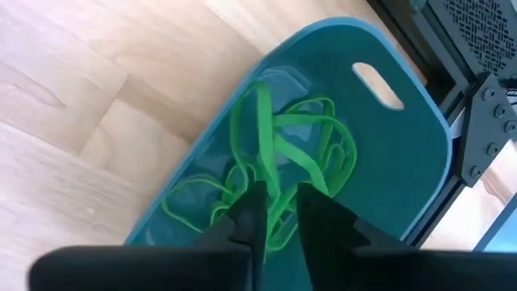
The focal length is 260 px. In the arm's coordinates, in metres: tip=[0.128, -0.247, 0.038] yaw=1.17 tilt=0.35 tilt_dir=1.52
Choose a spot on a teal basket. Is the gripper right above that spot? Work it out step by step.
Teal basket: pixel (404, 153)
Spot straight below the gripper: (258, 165)
Error right in the picture ≈ 0.070 m
Error up in the picture ≈ 0.008 m
Picture right, in the arm's axes = (cos(yaw), sin(yaw)) = (cos(1.17), sin(1.17)) = (0.390, 0.921)
Picture up, in the arm's axes = (-sin(yaw), cos(yaw)) = (-0.921, 0.390)
Move = error right × picture right + error up × picture up = 0.070 × (0.390, 0.921) + 0.008 × (-0.921, 0.390) = (0.020, 0.068) m
Target = tip + move = (0.128, -0.247) + (0.020, 0.068) = (0.148, -0.179) m
Length of the move = √(0.020² + 0.068²) = 0.071 m
Lined up (within 0.02 m)? 0.071 ≥ 0.02, so no
